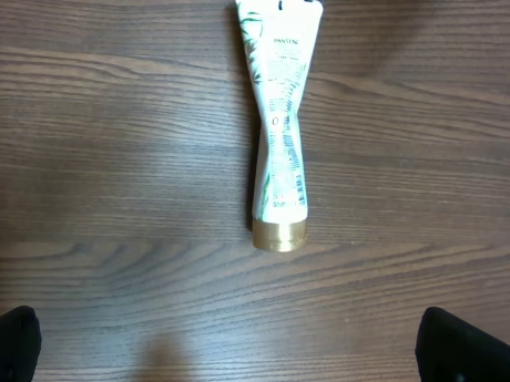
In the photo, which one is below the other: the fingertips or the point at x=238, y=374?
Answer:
In the photo, the point at x=238, y=374 is below the fingertips.
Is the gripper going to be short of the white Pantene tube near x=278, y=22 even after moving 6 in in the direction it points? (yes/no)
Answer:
Yes
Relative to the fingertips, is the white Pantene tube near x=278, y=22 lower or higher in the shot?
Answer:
In the shot, the white Pantene tube near x=278, y=22 appears higher than the fingertips.
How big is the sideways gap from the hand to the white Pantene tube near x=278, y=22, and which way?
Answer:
Probably 0.045 m right.
